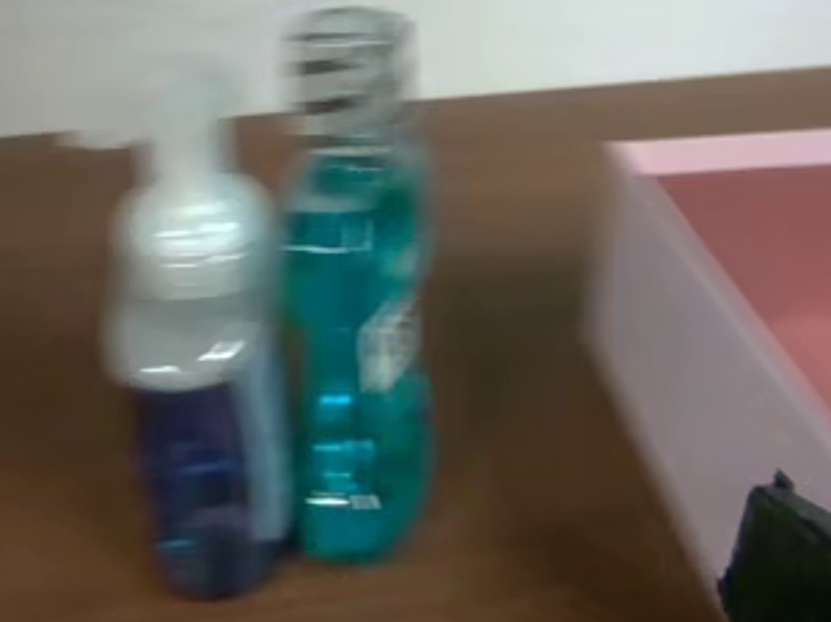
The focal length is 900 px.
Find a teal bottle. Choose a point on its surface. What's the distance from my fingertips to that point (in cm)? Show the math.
Where the fingertips would meet: pixel (299, 541), depth ≈ 9.5 cm
Teal bottle: pixel (356, 199), depth ≈ 24.7 cm
Ahead = object depth - fingertip depth = 24.7 - 9.5 = 15.2 cm
Right of the fingertips ≈ 1.4 cm
Down from the fingertips ≈ -4.1 cm
Straight-line distance = sqrt(ahead^2 + right^2 + down^2) = sqrt(15.2^2 + 1.4^2 + (-4.1)^2) = 15.8 cm
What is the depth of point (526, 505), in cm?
31.3
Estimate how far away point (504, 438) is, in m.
0.34
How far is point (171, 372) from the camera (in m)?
0.24
